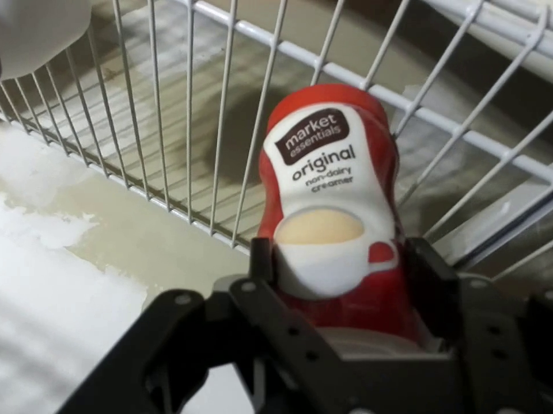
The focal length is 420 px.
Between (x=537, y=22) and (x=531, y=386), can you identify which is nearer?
(x=531, y=386)

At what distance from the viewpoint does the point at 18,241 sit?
0.411 m

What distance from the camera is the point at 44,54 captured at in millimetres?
237

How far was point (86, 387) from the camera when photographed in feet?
0.275

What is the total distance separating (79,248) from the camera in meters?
0.418

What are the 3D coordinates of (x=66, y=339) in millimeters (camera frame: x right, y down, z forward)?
(-188, 119, 372)

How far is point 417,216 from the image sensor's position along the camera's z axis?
10.44 inches

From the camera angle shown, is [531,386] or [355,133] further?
[355,133]

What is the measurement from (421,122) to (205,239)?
28.0 centimetres

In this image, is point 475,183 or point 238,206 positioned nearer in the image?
point 475,183

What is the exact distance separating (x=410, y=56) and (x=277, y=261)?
58.9 centimetres

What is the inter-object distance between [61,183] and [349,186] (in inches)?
15.14

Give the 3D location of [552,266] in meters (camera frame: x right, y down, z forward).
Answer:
(0.153, 0.033, 0.241)

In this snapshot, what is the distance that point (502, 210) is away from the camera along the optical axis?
0.763 feet

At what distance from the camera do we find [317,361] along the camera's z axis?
86 millimetres

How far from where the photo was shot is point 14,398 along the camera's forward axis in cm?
34.1

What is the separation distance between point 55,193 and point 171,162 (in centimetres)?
17.3
